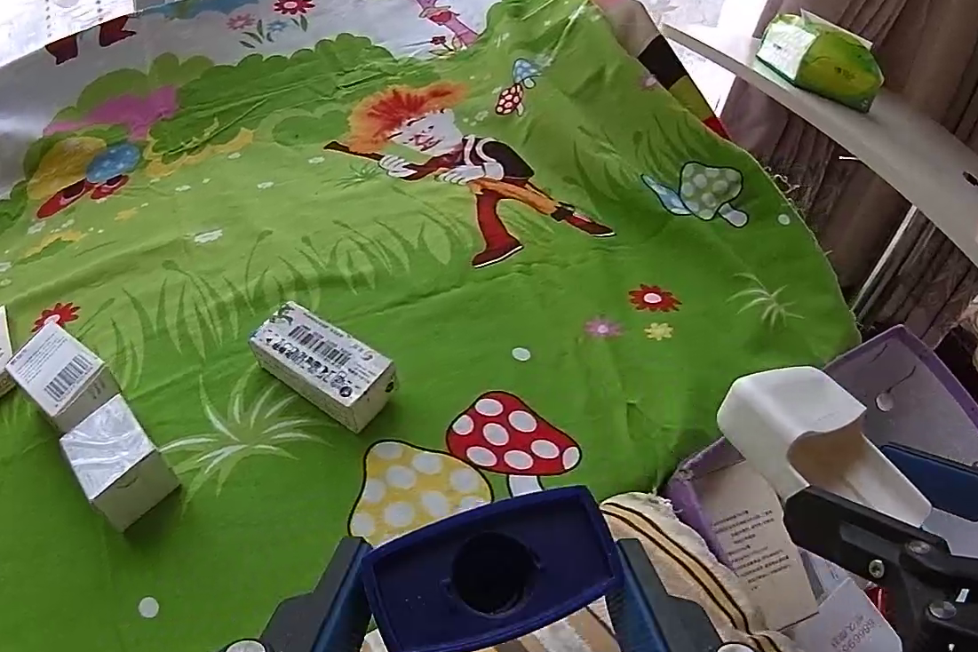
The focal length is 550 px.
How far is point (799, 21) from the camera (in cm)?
43.7
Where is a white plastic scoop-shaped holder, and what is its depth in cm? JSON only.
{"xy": [795, 425], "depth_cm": 15.3}
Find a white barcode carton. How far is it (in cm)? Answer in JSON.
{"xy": [54, 381], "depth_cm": 20.7}
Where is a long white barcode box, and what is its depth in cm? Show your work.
Pixel: (322, 364)
Opposite edges: (300, 395), (343, 331)
Apparent span = sqrt((343 - 300)**2 + (395 - 331)**2) = 77 px
Physical span ~ 3.7 cm
Distance = focal length * physical span / apparent span = 550 * 3.7 / 77 = 26.4 cm
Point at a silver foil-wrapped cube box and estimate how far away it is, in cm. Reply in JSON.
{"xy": [117, 468], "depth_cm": 19.3}
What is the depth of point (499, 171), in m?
0.418
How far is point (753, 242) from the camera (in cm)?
38.2
